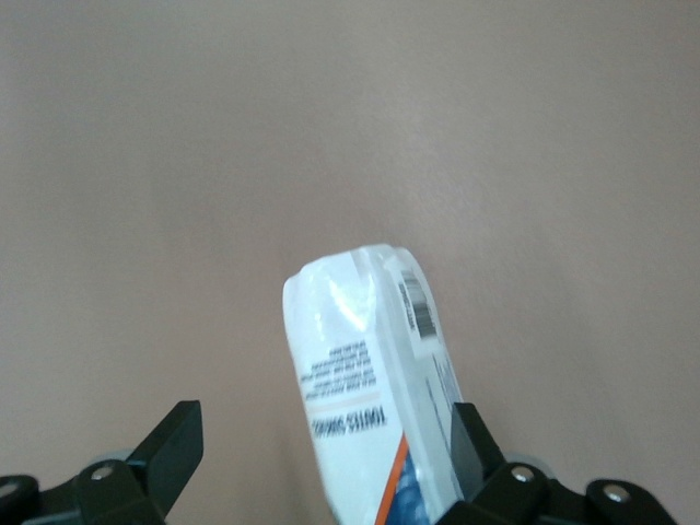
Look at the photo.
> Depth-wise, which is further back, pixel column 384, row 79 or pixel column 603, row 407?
Pixel column 384, row 79.
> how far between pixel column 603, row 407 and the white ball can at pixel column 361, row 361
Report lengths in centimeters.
13.8 cm.
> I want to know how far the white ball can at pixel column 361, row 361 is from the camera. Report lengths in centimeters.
17.6 cm.
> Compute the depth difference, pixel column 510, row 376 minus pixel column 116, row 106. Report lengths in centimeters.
-7.2 cm.
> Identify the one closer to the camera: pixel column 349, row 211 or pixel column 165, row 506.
Pixel column 165, row 506.
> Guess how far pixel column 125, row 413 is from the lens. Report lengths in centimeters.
26.8 cm.
